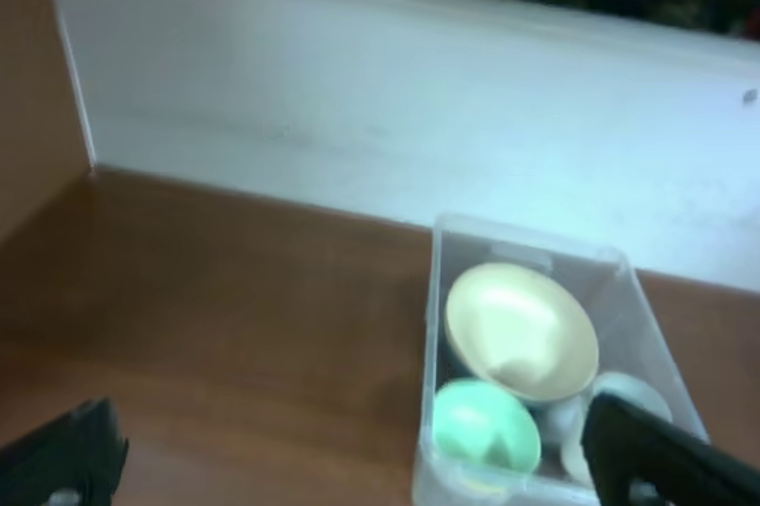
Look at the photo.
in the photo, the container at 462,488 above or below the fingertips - Below.
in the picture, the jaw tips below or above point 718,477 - Above.
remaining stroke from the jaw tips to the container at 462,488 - 22.8cm.
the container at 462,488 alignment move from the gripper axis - Right by 9.5cm, down by 31.6cm.
